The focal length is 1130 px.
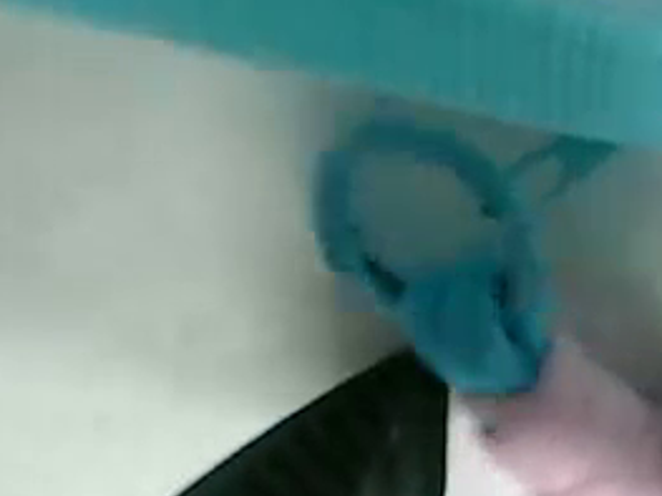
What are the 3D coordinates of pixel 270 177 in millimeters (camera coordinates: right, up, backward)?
(-7, 8, -128)

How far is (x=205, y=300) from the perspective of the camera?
0.441ft

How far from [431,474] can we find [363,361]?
0.016m

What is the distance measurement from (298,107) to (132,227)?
23 millimetres

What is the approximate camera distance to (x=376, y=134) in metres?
0.125

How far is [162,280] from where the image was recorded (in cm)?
13.3

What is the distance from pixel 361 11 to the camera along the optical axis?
9.6cm

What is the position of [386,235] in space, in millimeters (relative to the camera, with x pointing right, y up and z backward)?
(6, 1, -130)

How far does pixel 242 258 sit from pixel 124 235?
1.3 centimetres

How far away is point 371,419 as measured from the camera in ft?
0.401

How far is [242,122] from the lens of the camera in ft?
0.410

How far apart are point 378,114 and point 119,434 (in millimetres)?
50

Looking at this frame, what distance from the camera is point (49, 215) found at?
0.428 feet

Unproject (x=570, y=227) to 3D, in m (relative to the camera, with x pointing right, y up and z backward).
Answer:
(0.027, 0.002, -0.129)

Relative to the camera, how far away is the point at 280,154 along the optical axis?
0.126m

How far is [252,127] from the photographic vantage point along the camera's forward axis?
0.125 m

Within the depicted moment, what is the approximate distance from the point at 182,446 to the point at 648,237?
0.061 m
